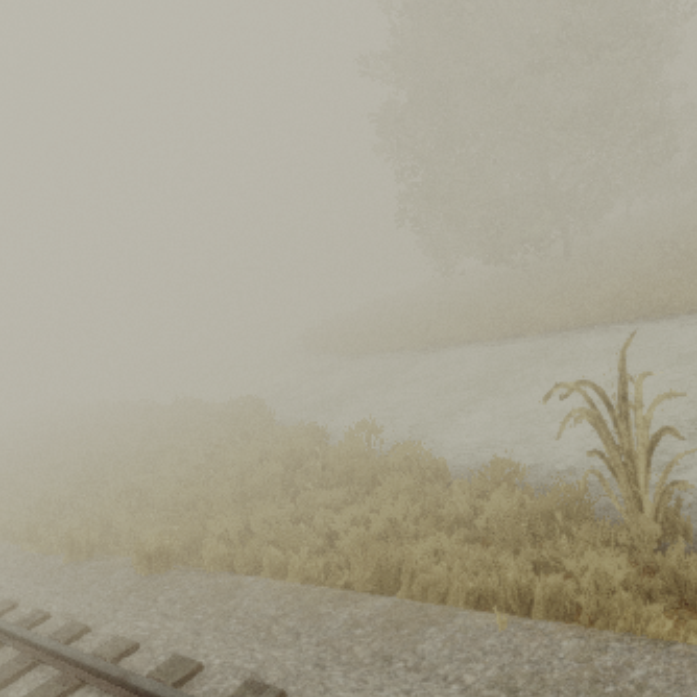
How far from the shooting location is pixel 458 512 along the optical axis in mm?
7379

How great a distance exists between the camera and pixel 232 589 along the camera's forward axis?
21.5ft

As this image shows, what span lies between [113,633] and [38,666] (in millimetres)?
722

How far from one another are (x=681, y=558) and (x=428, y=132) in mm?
24604

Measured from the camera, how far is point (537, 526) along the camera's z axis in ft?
20.9

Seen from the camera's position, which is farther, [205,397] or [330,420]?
[205,397]

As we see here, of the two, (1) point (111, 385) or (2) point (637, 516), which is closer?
(2) point (637, 516)

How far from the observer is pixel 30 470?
20.7 m

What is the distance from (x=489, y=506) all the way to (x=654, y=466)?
2365mm

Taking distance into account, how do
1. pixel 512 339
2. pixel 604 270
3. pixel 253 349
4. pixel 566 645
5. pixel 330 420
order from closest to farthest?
pixel 566 645, pixel 330 420, pixel 512 339, pixel 604 270, pixel 253 349

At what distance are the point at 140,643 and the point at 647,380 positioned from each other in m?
9.41

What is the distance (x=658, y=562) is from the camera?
5.14 m

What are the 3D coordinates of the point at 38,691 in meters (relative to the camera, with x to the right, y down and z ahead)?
(-2.59, 2.88, 5.14)

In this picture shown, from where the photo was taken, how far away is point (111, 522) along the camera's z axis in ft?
38.2

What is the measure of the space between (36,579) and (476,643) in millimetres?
7016

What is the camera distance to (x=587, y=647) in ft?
13.4

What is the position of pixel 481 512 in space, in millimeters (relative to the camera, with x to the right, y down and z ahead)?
(1425, 1817, 7161)

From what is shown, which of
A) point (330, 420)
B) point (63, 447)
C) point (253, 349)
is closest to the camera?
point (330, 420)

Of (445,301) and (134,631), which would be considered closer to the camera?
(134,631)

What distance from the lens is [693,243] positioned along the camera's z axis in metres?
21.2

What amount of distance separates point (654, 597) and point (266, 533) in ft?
15.9

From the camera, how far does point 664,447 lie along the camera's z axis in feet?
28.0
